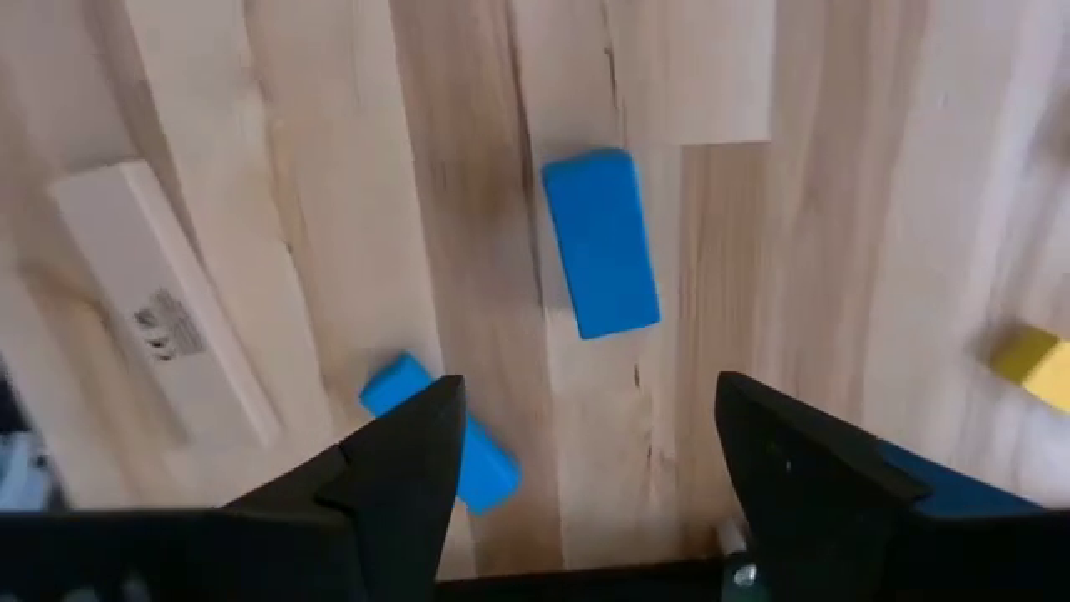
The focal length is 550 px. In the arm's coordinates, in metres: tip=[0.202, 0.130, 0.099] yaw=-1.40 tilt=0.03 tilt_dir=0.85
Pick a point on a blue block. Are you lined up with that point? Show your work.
Blue block: at (597, 246)
Where the gripper would land: (581, 277)
Gap right in the image ≈ 0.006 m
Gap up in the image ≈ 0.011 m
Image right, in the arm's axes = (cos(yaw), sin(yaw)) = (cos(-1.40), sin(-1.40)) = (0.170, -0.985)
Image up, in the arm's axes = (-sin(yaw), cos(yaw)) = (0.985, 0.170)
Move = gap right · image right + gap up · image up = 0.006 · (0.170, -0.985) + 0.011 · (0.985, 0.170) = (0.012, -0.004) m
New position = tip + move = (0.202, 0.130) + (0.012, -0.004) = (0.214, 0.126) m
Length of the move = √(0.012² + (-0.004)²) = 0.013 m
Lined up (within 0.02 m)? 0.013 < 0.02, so yes
